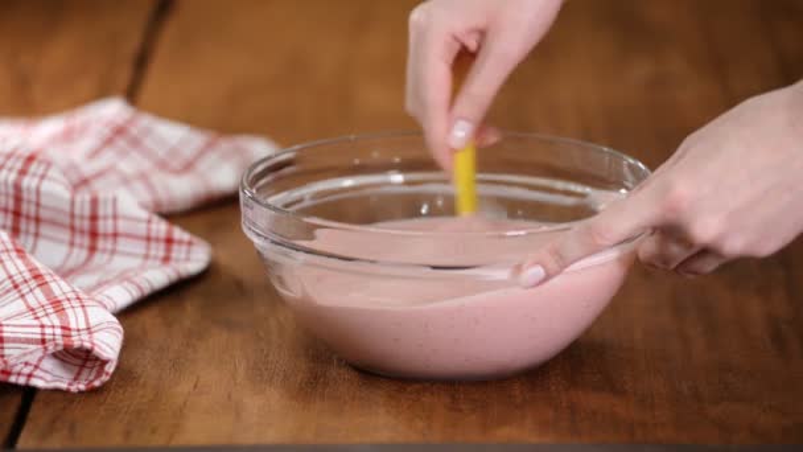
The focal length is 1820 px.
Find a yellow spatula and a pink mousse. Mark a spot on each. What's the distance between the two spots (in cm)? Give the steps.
Yellow spatula: pixel (464, 155), depth ≈ 109.9 cm
Pink mousse: pixel (444, 305), depth ≈ 96.2 cm
Offset across the image ≈ 8.6 cm
Depth offset = 109.9 − 96.2 = 13.7 cm
Total distance = √(offset across the image² + depth offset²) = √(8.6² + 13.7²) = 16.2 cm
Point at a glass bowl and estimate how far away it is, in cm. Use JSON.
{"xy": [435, 259], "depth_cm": 96.5}
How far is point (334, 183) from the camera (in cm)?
116.5
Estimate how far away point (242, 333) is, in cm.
108.9
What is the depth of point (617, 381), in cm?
101.3
